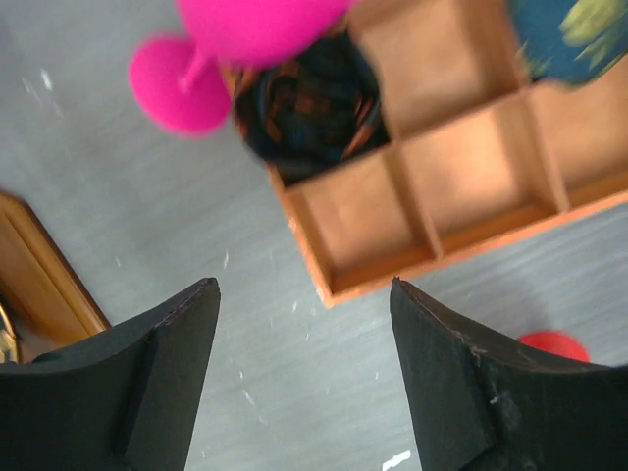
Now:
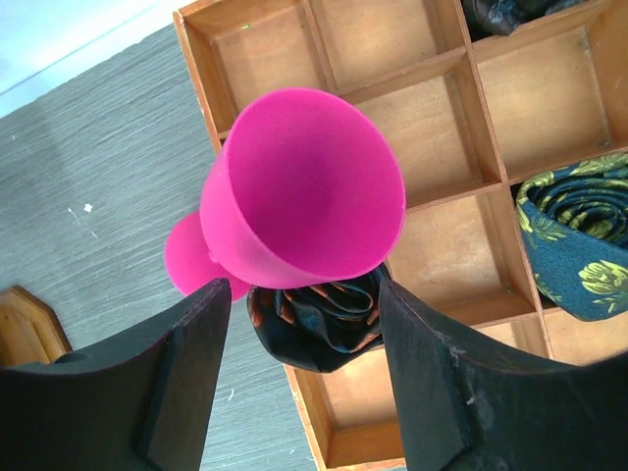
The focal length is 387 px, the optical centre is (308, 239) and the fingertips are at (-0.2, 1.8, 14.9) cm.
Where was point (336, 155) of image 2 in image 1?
out of view
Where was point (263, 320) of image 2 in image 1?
[249, 132]
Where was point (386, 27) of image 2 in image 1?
out of view
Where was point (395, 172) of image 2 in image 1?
out of view
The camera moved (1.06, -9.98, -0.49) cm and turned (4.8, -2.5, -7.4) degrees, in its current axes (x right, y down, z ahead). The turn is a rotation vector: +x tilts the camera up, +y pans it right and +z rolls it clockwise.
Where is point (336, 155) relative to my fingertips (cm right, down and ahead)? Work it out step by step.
In image 1: out of view, so can't triangulate
Depth ≈ 19.6 cm
Right of the camera = (x − centre x) × depth / focal length = (336 − 308) × 19.6 / 387 = 1.4 cm
Down from the camera = (y − centre y) × depth / focal length = (155 − 239) × 19.6 / 387 = -4.3 cm
From the fingertips = (right, down, depth) − fingertips = (1.4, -4.3, 19.6) − (-0.2, 1.8, 14.9) = (1.6, -6.1, 4.7) cm
Is that point where the fingertips would close? no
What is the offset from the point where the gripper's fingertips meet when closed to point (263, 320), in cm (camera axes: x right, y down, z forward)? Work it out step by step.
In image 1: (249, 132)
Lens distortion: small
Without the rotation = (249, 132) rotated by (-4.8, 2.5, 7.4) degrees = (279, 161)
Parallax in y = 161 − 320 = -159 px
Pixels from centre = 161 − 239 = -78 px
Depth = (focal length × move down − pixels from centre × move ahead) / parallax = (387 × (-9.98) − (-78) × (-0.49)) / (-159) = (-3862.26 − 38.22) / (-159) = -3900.48 / (-159) = 24.5 cm
Right of the camera = (x − centre x) × depth / focal length = (263 − 308) × 24.5 / 387 = -2.8 cm
Down from the camera = (y − centre y) × depth / focal length = (320 − 239) × 24.5 / 387 = 5.1 cm
From the fingertips = (right, down, depth) − fingertips = (-2.8, 5.1, 24.5) − (-0.2, 1.8, 14.9) = (-2.6, 3.3, 9.6) cm
Is that point where the fingertips would close? no
